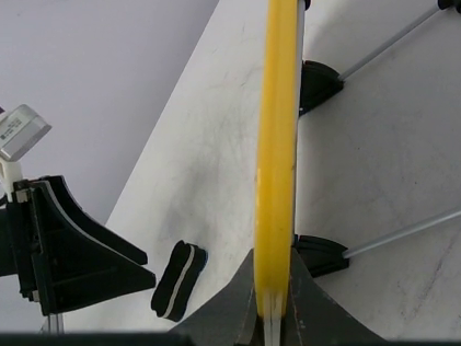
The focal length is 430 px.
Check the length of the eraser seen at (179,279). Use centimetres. 7.1 centimetres or so.
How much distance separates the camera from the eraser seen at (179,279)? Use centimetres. 39.0 centimetres from the camera.
